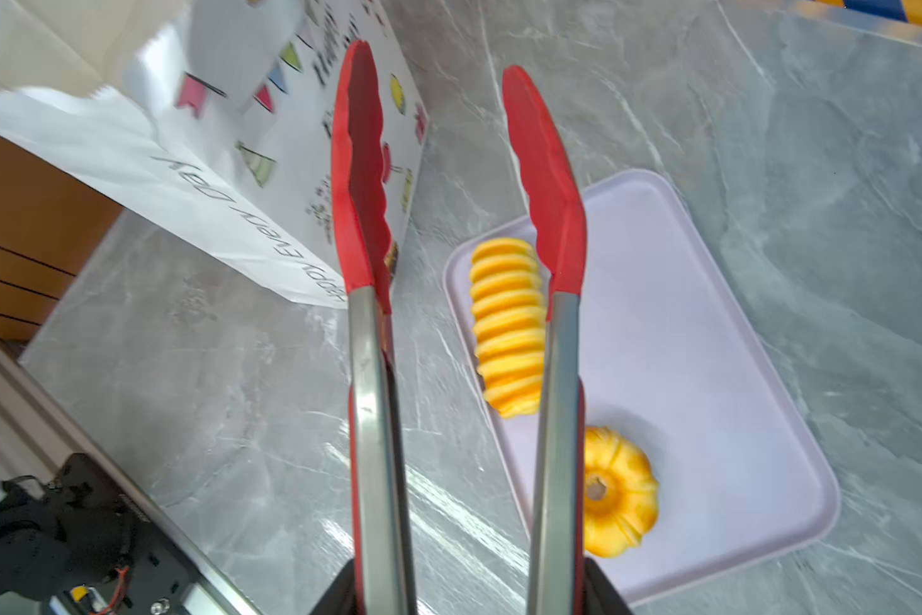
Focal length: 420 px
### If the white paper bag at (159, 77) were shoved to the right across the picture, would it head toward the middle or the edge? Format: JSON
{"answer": "the middle"}

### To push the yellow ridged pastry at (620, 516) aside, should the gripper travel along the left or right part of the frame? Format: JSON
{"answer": "right"}

